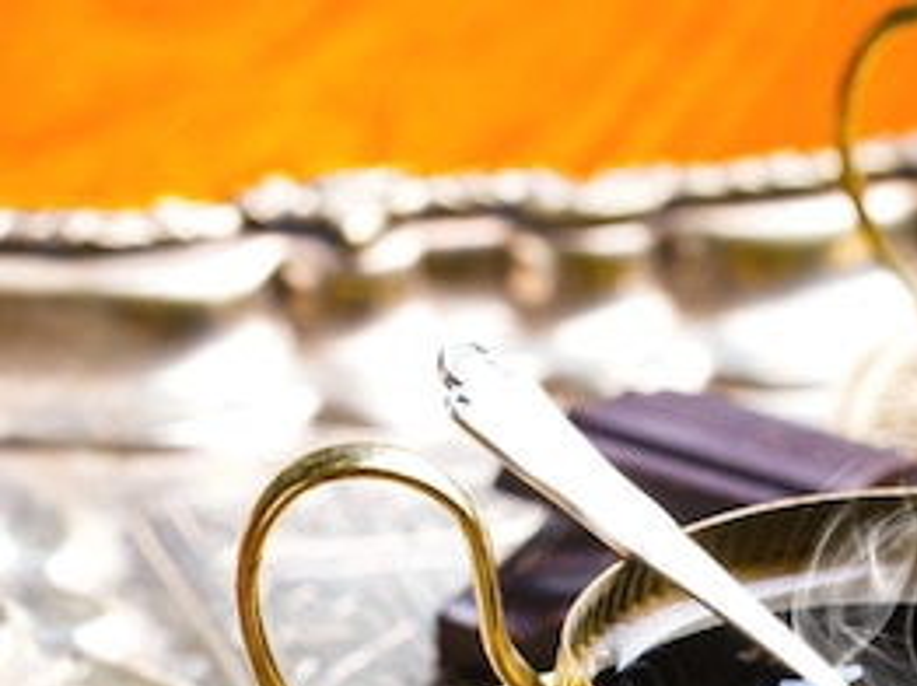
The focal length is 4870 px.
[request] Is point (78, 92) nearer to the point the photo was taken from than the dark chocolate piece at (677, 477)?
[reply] no
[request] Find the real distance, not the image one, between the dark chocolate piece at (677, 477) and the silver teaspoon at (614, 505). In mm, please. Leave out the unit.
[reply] 89
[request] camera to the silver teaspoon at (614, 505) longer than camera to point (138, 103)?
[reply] no
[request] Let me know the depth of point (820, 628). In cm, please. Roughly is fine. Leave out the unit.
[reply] 47
